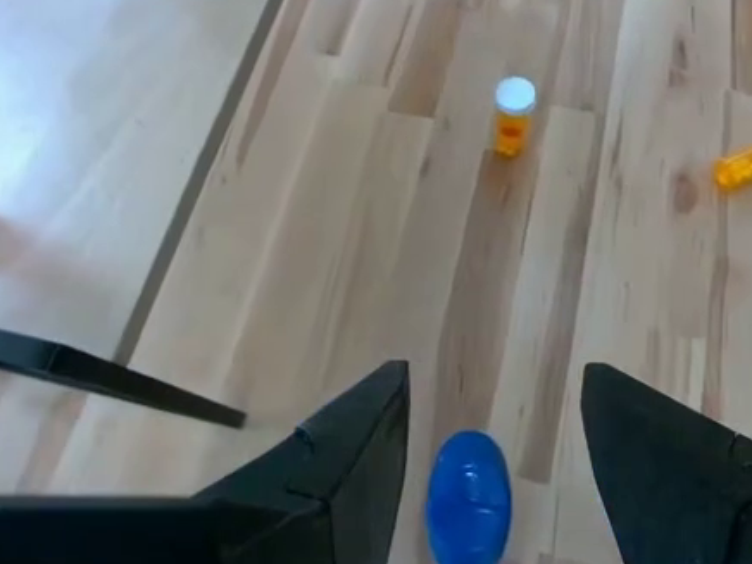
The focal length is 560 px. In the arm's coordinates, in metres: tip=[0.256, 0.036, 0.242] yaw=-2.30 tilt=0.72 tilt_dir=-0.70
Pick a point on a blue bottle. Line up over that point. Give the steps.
Blue bottle: pixel (470, 506)
Where the gripper would land: (489, 460)
Error right in the image ≈ -0.010 m
Error up in the image ≈ -0.021 m
Image right, in the arm's axes = (cos(yaw), sin(yaw)) = (cos(-2.30), sin(-2.30)) = (-0.666, -0.746)
Image up, in the arm's axes = (-sin(yaw), cos(yaw)) = (0.746, -0.666)
Move = error right * image right + error up * image up = -0.010 * (-0.666, -0.746) + (-0.021) * (0.746, -0.666) = (-0.009, 0.021) m
New position = tip + move = (0.256, 0.036) + (-0.009, 0.021) = (0.247, 0.057) m
Length of the move = sqrt((-0.009)^2 + 0.021^2) = 0.023 m
Lined up before the move (within 0.02 m)? 0.023 >= 0.02, so no
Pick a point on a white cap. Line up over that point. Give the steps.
White cap: pixel (514, 95)
Where the gripper would land: (489, 460)
Error right in the image ≈ 0.023 m
Error up in the image ≈ 0.234 m
Image right, in the arm's axes = (cos(yaw), sin(yaw)) = (cos(-2.30), sin(-2.30)) = (-0.666, -0.746)
Image up, in the arm's axes = (-sin(yaw), cos(yaw)) = (0.746, -0.666)
Move = error right * image right + error up * image up = 0.023 * (-0.666, -0.746) + 0.234 * (0.746, -0.666) = (0.159, -0.173) m
New position = tip + move = (0.256, 0.036) + (0.159, -0.173) = (0.415, -0.137) m
Length of the move = sqrt(0.159^2 + (-0.173)^2) = 0.235 m
Lined up before the move (within 0.02 m)? 0.235 >= 0.02, so no
